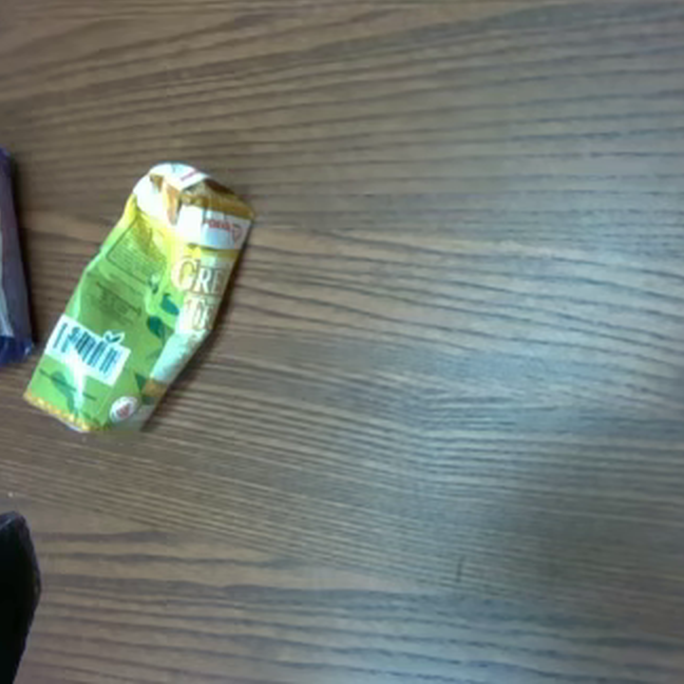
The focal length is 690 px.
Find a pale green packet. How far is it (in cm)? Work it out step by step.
Position in the image: (138, 321)
Edge pixels: (71, 426), (217, 184)
Size in the image = √((217 − 71)² + (426 − 184)²) = 283 px
Real size ≈ 13.2 cm
Depth = focal length × real size ÷ size in the image = 690 × 13.2 ÷ 283 = 32.2 cm
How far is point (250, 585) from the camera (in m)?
0.34
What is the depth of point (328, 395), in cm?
34.0
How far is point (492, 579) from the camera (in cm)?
30.7
